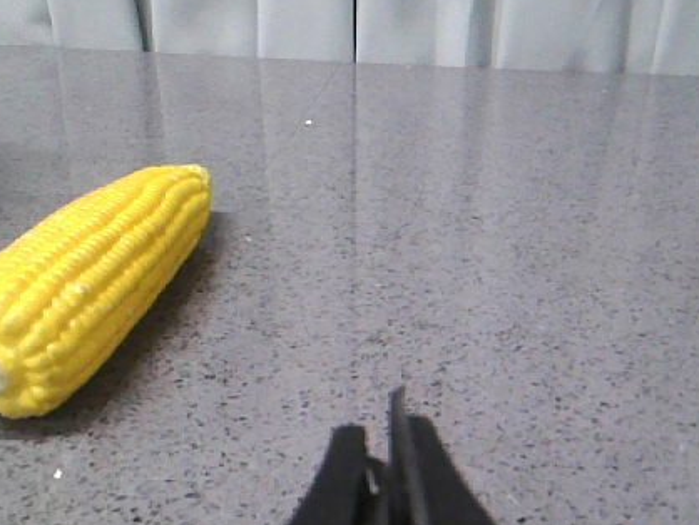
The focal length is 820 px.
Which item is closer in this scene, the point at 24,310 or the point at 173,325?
the point at 24,310

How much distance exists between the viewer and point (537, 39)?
730 mm

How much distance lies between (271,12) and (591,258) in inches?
18.55

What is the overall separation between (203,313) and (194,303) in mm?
10

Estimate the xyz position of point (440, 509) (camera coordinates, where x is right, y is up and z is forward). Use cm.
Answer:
(1.0, -2.6, 8.8)

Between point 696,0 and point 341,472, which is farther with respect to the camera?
point 696,0

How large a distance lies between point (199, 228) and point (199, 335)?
0.065m

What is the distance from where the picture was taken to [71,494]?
0.782ft

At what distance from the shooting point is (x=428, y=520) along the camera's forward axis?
85mm

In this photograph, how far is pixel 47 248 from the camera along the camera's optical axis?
0.279 m

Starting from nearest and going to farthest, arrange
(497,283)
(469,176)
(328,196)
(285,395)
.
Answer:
(285,395), (497,283), (328,196), (469,176)

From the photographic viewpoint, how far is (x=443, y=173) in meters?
0.488

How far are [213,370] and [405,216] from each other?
0.164 m

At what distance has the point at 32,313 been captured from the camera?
250 millimetres

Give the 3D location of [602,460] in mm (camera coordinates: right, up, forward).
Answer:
(78, -61, 252)

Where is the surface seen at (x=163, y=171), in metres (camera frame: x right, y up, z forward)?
(-0.083, 0.040, 0.368)

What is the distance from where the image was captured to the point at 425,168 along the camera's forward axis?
19.58 inches

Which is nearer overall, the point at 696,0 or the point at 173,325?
the point at 173,325

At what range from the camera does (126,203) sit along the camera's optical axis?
32.2cm

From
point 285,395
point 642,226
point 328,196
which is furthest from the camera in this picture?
point 328,196

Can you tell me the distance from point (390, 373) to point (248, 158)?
0.252 meters

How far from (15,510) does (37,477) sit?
0.047 ft

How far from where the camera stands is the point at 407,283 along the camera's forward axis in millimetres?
357
